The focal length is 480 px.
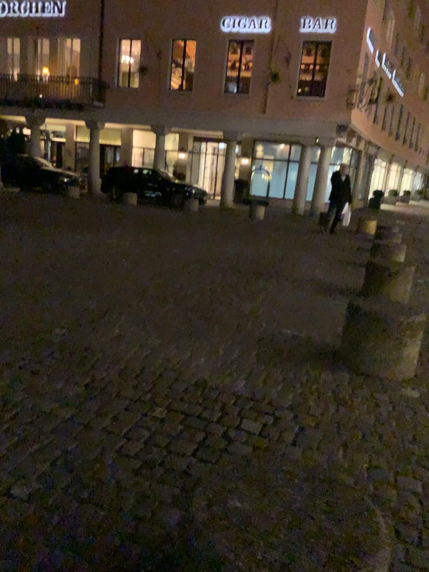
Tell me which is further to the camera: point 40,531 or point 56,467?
point 56,467

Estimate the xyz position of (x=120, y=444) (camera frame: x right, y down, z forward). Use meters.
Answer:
(-0.39, 0.69, 2.00)

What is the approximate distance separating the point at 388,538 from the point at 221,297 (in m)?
3.39

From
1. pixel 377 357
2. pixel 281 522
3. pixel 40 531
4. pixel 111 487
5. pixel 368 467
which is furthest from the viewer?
pixel 377 357

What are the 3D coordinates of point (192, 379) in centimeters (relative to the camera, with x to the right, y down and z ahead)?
(-12, 56, 269)

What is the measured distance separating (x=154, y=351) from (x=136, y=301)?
1083 mm

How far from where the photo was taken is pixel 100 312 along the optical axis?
11.8 feet

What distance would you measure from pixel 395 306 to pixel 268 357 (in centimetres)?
87

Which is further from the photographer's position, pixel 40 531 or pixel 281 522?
pixel 40 531

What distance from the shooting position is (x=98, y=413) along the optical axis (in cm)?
223

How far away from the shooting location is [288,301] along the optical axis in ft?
14.8

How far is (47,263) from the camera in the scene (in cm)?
478

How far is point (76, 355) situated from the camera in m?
2.82

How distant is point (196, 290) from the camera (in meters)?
4.62

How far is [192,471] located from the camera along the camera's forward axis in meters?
1.34

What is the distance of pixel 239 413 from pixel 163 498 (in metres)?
0.76

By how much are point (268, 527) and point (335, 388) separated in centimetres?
179

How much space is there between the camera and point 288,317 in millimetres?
4047

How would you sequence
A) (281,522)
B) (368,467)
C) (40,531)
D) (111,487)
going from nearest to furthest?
1. (281,522)
2. (40,531)
3. (111,487)
4. (368,467)

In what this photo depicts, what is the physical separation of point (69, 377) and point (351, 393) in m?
1.58

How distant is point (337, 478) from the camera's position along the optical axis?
131cm

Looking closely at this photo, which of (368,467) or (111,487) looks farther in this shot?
(368,467)

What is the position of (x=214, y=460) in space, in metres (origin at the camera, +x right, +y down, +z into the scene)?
(0.00, 0.55, 1.45)
